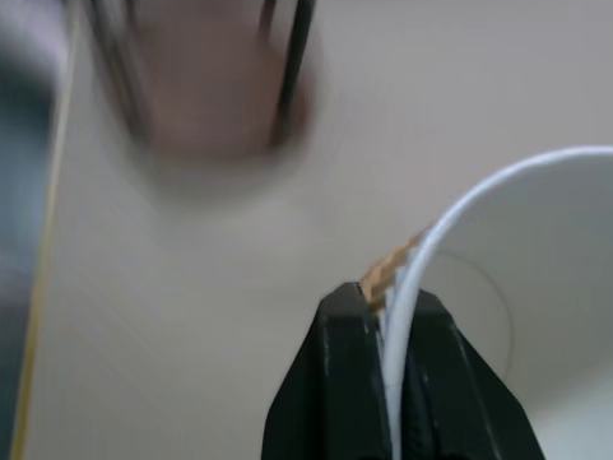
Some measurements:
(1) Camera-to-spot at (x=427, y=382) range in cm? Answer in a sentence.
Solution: The distance from the camera to the spot at (x=427, y=382) is 6.1 cm.
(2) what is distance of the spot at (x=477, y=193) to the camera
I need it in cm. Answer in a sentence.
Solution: Seen from the camera, the spot at (x=477, y=193) lies at a depth of 7.1 cm.
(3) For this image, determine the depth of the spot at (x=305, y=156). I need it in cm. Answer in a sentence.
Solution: The spot at (x=305, y=156) appears at a camera distance of 23.3 cm.
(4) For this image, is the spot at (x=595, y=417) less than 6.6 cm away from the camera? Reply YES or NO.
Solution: NO
